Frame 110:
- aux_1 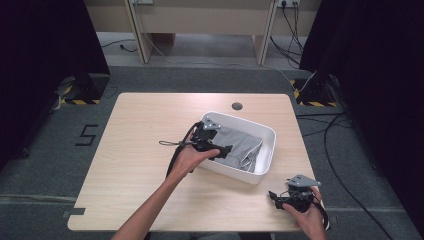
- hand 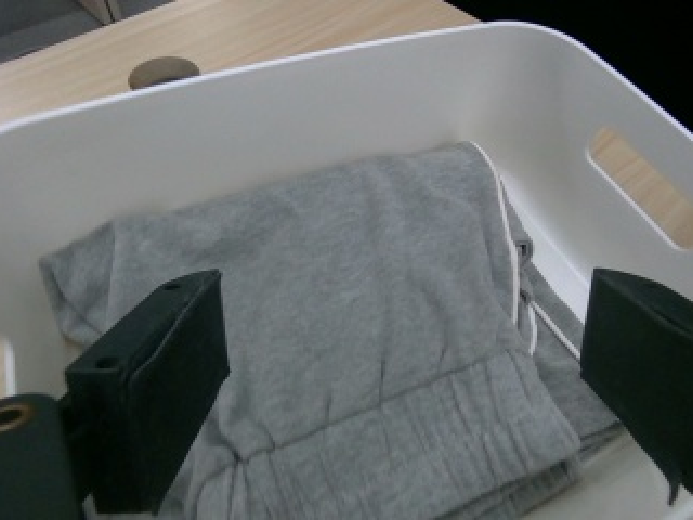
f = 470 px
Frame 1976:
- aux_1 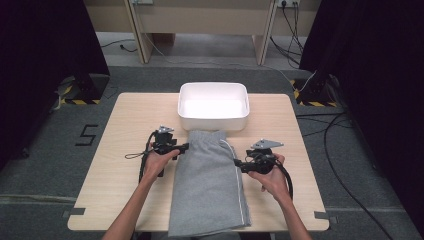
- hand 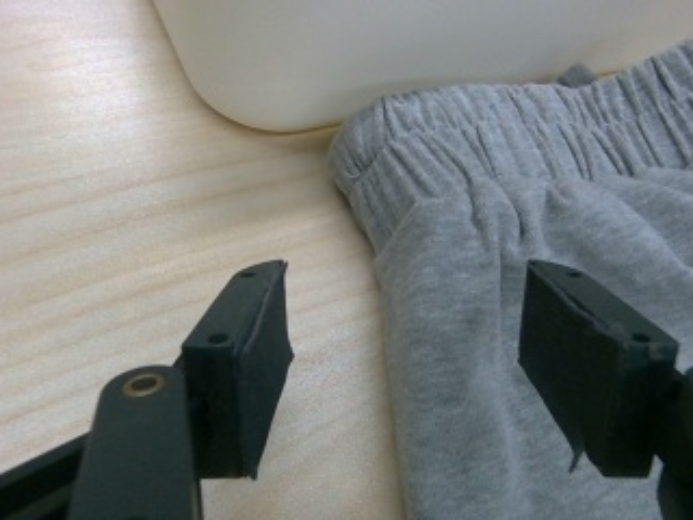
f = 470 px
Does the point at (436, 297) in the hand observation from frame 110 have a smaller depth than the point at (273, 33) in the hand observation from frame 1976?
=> no
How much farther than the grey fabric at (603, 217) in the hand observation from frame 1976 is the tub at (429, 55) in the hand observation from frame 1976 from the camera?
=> 3.8 cm
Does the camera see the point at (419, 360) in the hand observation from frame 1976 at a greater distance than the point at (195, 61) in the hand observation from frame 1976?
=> no
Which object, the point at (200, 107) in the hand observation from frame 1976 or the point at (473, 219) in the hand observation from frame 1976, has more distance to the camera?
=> the point at (200, 107) in the hand observation from frame 1976
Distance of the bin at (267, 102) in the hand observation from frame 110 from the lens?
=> 21.4 cm
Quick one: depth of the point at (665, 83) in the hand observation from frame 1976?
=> 16.5 cm
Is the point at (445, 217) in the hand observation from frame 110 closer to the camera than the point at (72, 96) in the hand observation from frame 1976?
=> no
